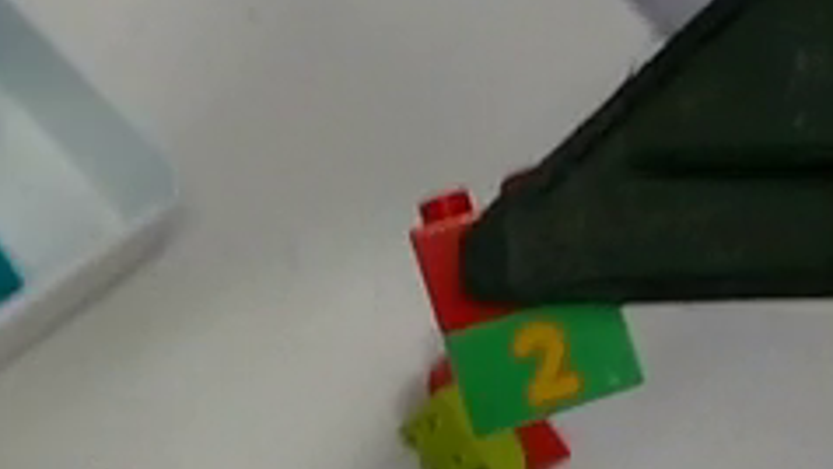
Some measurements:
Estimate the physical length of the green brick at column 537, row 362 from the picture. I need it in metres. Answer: approximately 0.033 metres
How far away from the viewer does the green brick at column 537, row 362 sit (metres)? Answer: approximately 0.251 metres
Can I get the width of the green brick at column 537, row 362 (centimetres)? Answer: approximately 1.9 centimetres
